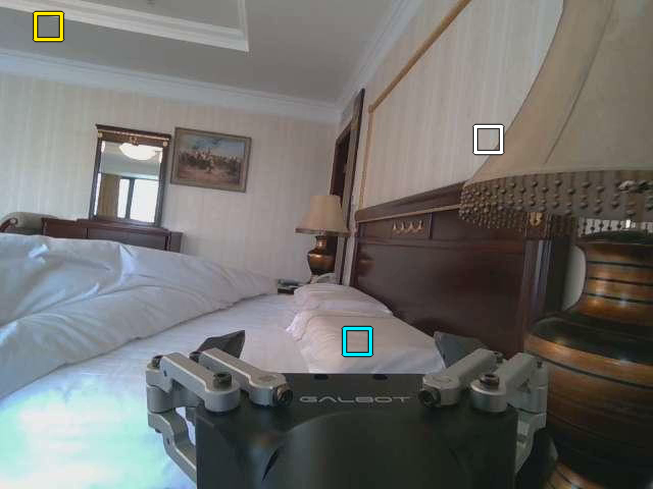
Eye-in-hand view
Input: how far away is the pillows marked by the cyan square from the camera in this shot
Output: 1.08 metres
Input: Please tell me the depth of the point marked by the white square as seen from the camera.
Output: 1.29 metres
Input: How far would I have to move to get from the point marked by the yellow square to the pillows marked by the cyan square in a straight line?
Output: 3.90 metres
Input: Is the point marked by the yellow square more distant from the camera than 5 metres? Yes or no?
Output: No
